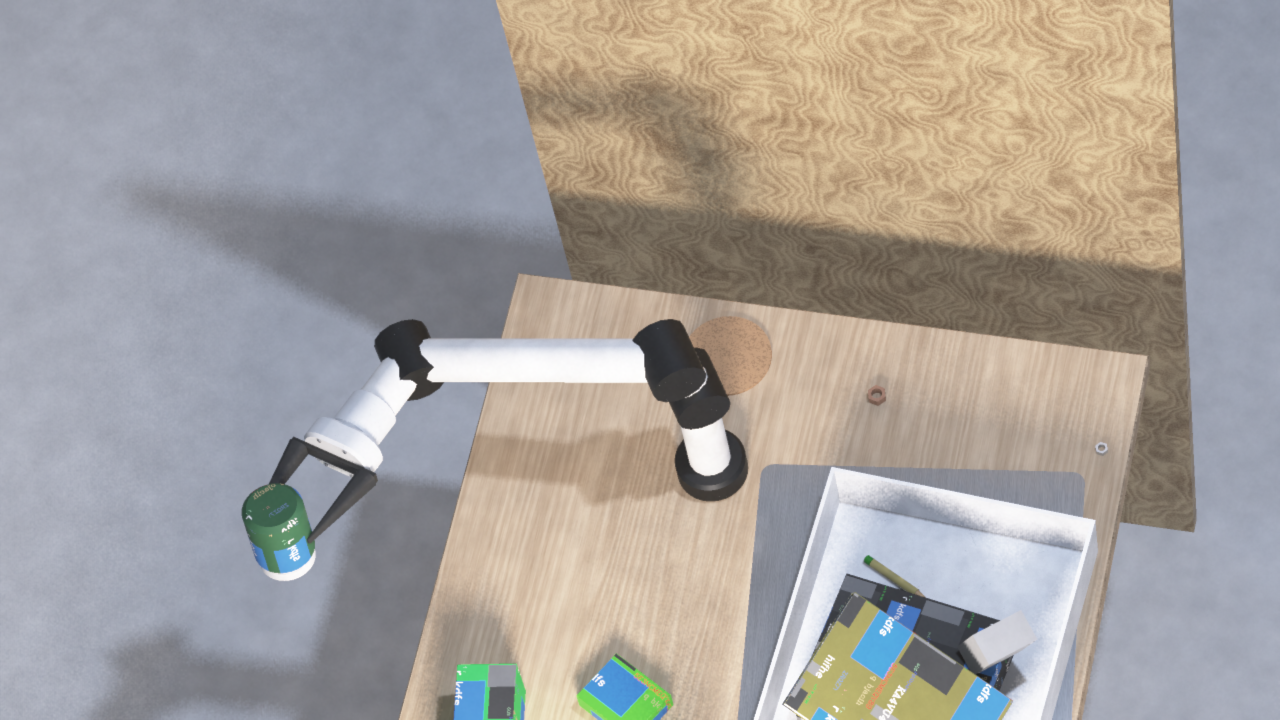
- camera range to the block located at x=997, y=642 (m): 4.9
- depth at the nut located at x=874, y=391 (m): 5.2
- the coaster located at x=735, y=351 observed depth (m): 5.3
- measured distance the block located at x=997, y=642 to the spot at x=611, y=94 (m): 0.8
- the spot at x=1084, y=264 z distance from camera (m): 5.4
